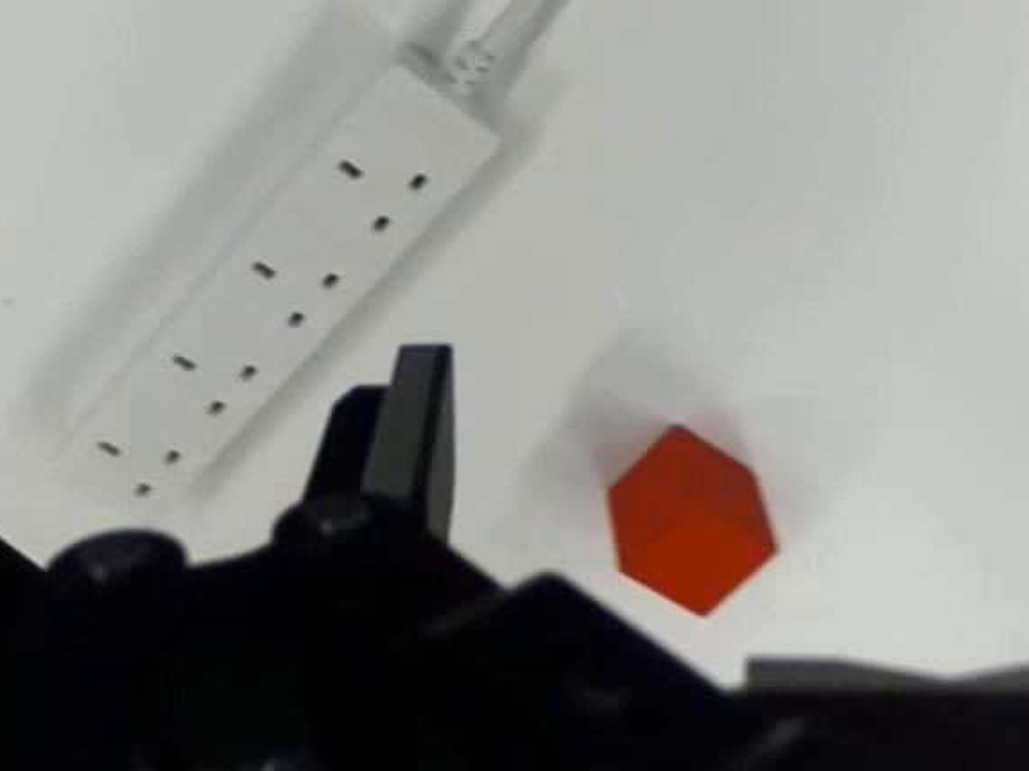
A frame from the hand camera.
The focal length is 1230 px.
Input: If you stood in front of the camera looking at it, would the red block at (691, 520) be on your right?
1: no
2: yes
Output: 1
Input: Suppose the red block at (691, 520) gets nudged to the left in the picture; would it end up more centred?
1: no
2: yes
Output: 2
